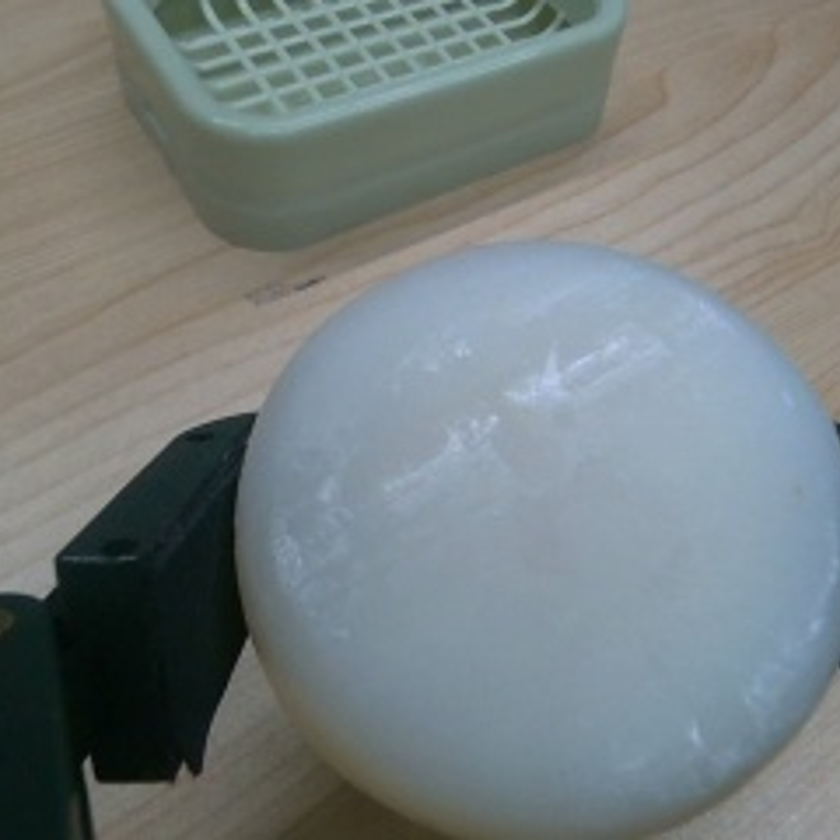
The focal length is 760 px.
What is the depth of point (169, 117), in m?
0.17
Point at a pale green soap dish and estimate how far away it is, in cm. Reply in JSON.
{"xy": [323, 110], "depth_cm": 16.5}
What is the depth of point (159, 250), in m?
0.18
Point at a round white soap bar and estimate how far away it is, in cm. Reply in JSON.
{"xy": [547, 519], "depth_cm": 7.0}
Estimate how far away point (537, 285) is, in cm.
8.0
